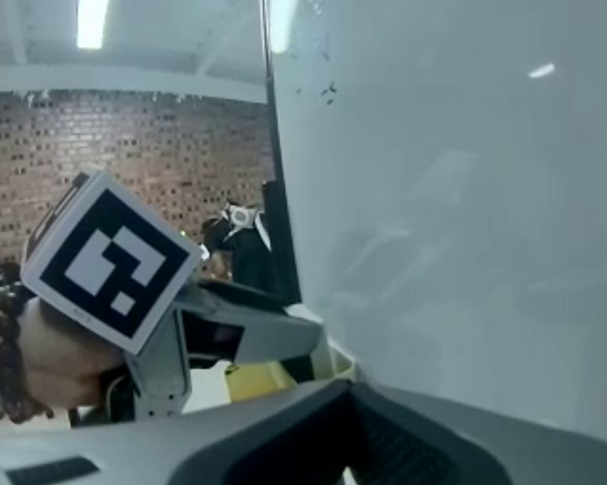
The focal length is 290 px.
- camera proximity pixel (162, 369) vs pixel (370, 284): pixel (162, 369)
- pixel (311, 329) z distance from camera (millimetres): 213
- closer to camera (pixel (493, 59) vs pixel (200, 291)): pixel (493, 59)
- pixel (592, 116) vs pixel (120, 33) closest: pixel (592, 116)
